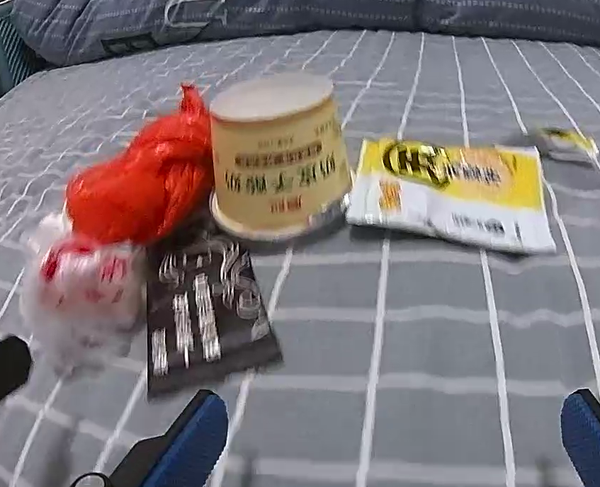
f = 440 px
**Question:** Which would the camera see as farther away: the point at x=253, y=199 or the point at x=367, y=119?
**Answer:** That would be the point at x=367, y=119.

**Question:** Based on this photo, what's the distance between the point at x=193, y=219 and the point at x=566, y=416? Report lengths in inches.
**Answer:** roughly 8.7 in

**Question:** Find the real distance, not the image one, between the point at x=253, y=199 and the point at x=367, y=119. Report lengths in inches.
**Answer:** ~7.0 in

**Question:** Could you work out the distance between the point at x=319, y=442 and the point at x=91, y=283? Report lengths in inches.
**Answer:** The distance is about 4.7 in.

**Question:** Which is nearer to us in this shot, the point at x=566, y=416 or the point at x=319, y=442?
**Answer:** The point at x=566, y=416, by the look of it.

